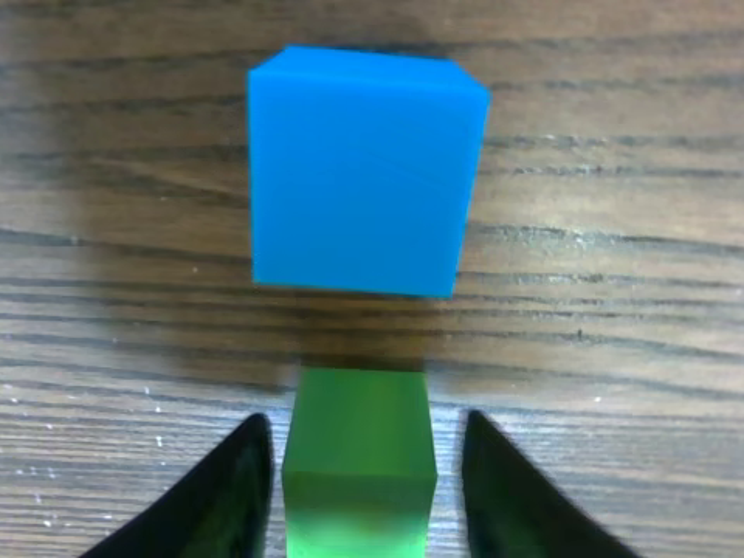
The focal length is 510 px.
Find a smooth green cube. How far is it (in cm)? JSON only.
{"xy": [360, 471], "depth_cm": 8.1}
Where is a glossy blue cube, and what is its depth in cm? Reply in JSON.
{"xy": [363, 168], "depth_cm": 6.2}
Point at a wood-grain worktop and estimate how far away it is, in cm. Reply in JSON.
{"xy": [670, 357], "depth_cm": 10.3}
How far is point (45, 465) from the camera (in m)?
0.122
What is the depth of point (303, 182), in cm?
6.3
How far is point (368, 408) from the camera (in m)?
0.095
